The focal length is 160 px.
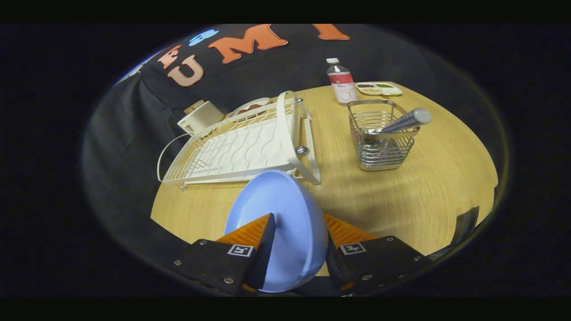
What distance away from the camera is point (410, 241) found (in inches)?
6.63

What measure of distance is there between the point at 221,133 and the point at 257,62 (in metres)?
0.356

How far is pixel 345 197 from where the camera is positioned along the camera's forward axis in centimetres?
24.9

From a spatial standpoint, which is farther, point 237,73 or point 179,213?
point 237,73

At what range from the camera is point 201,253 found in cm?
7.5

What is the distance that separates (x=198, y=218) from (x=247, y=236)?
1.088 feet

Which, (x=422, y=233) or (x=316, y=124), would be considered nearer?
(x=422, y=233)

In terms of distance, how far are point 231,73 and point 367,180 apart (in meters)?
0.710

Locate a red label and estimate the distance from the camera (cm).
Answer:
(341, 80), 34.1 cm

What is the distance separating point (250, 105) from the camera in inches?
22.78

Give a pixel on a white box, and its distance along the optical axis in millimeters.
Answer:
(200,117), 536 millimeters

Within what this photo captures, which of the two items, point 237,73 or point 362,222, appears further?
point 237,73

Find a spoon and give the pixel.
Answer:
(404, 121)

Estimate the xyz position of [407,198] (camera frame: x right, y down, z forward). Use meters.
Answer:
(0.176, 0.013, 0.203)

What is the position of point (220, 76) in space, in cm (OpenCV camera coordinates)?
(-35.6, -53.5, 51.2)

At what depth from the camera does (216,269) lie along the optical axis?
0.065 meters

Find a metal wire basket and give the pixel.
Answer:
(378, 137)

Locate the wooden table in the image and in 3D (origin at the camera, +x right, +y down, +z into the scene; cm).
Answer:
(428, 196), at (21.6, 1.0, 18.5)

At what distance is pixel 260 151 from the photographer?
410 mm

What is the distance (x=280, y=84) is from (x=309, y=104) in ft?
0.877

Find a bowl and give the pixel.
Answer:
[250,108]

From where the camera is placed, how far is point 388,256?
7.2cm

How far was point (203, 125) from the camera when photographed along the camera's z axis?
551 millimetres
